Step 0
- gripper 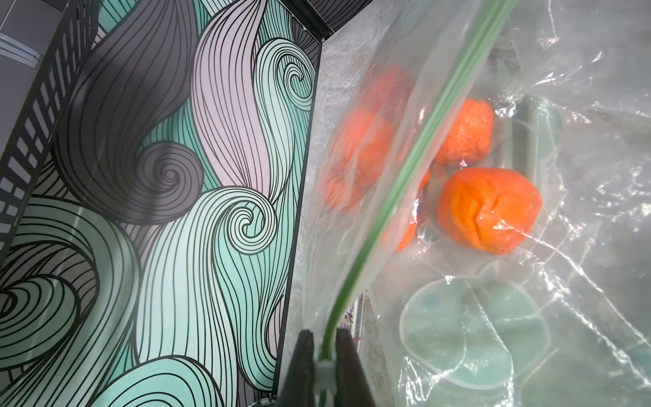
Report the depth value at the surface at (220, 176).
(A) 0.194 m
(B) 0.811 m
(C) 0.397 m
C
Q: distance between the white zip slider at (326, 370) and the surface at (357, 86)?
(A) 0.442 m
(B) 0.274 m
A
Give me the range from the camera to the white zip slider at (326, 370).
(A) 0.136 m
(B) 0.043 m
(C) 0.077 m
C
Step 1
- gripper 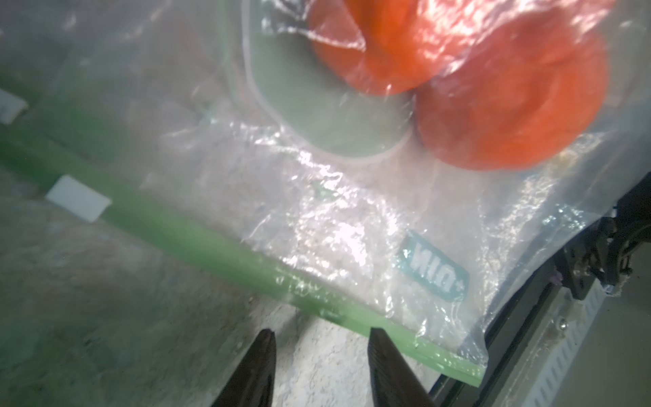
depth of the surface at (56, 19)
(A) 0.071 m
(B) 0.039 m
A
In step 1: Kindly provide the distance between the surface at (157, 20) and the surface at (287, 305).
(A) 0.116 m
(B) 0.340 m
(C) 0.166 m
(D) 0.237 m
A
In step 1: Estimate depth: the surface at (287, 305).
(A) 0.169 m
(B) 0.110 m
B
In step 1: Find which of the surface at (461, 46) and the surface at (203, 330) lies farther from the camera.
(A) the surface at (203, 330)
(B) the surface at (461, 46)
A
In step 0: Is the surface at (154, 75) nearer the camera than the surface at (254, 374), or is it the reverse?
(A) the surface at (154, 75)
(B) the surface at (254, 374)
A
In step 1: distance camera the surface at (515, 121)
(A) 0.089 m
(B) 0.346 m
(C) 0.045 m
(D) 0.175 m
A
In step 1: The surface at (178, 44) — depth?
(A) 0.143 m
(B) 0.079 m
B
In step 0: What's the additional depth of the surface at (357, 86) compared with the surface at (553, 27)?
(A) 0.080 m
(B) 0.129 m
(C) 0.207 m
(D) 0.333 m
C
